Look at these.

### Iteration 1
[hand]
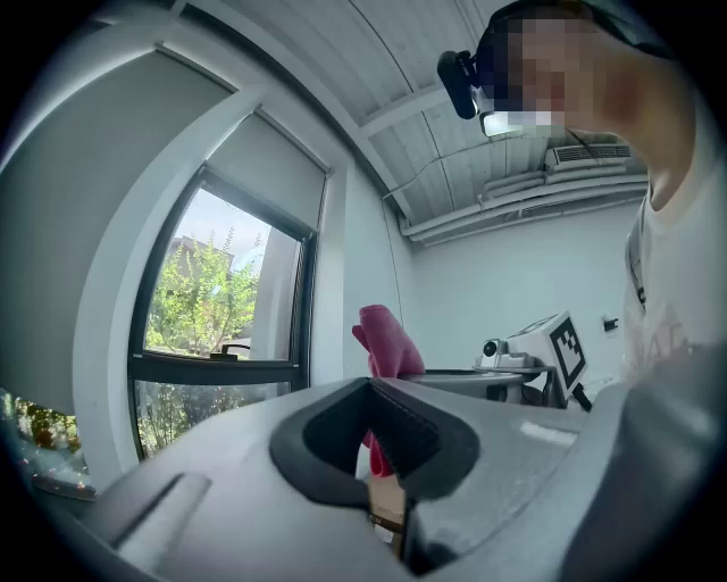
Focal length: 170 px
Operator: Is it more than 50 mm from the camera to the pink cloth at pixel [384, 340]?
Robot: yes
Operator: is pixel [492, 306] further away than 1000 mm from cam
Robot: yes

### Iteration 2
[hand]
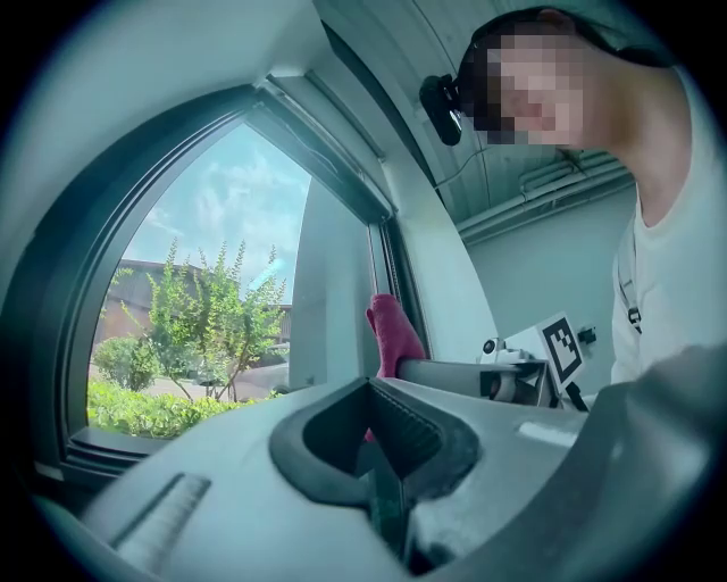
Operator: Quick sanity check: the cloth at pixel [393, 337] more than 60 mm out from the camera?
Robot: yes
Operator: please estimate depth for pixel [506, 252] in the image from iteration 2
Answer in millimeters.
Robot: 1729 mm
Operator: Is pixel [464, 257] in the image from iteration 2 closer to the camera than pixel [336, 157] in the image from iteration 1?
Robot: yes
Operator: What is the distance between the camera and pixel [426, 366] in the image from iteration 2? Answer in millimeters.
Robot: 127 mm
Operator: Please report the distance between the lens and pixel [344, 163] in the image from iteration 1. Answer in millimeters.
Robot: 1201 mm
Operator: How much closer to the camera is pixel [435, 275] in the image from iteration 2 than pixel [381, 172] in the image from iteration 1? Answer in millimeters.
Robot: 806 mm
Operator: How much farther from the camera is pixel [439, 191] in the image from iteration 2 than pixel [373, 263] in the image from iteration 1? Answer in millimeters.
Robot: 325 mm
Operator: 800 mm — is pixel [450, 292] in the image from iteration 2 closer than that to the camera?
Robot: yes
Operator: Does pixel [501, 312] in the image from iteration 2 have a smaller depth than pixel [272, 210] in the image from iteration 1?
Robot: no
